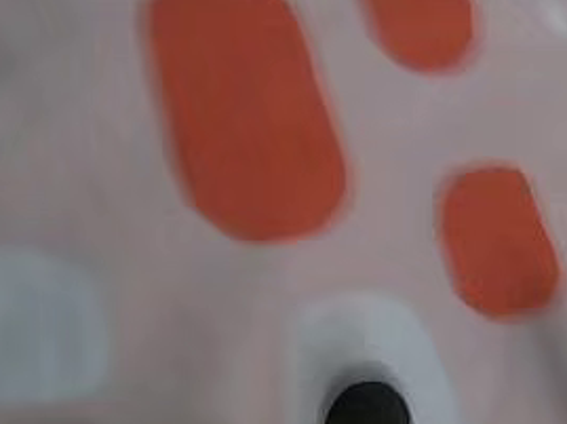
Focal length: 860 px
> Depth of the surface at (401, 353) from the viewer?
about 181 mm
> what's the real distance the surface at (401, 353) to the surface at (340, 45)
about 78 mm
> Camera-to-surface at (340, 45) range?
about 212 mm
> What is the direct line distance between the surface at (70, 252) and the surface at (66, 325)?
about 16 mm
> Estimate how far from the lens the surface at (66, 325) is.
about 170 mm
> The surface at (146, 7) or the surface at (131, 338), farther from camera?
the surface at (146, 7)
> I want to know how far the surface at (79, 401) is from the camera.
about 162 mm
